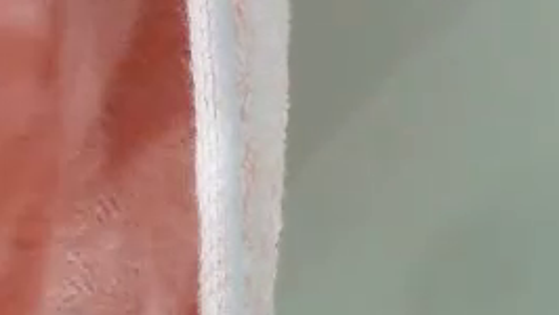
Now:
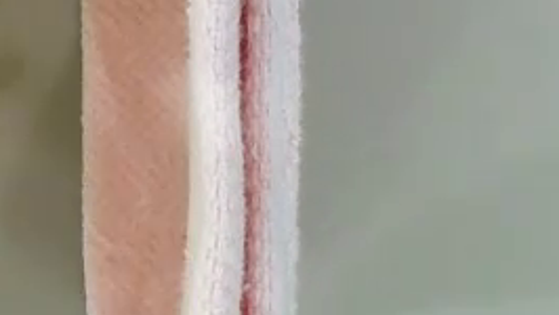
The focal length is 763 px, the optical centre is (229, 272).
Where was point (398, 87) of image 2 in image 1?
[400, 105]
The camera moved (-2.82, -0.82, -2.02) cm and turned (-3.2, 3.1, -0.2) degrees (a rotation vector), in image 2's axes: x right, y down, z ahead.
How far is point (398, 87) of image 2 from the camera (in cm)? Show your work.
Match in image 1: (400, 105)
Lens distortion: too large to triangulate
Estimated depth ≈ 47.6 cm
